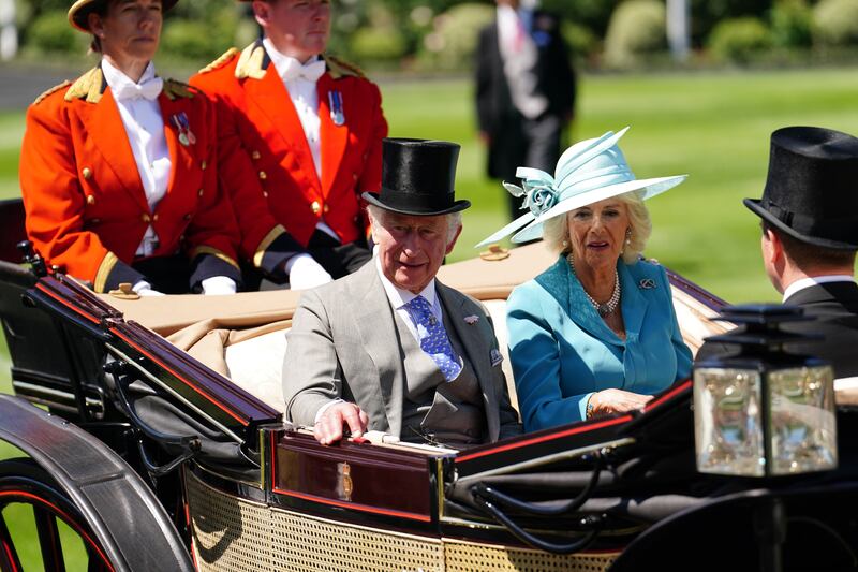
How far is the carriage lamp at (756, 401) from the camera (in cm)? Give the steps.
Edge pixels: (765, 304), (765, 477)
Real span ~ 27.5 cm
Span in the image = 477 - 304 = 173 px
Focal length ~ 2920 px
Distance = focal length * real span / span in the image = 2920 * 27.5 / 173 = 464.2 cm
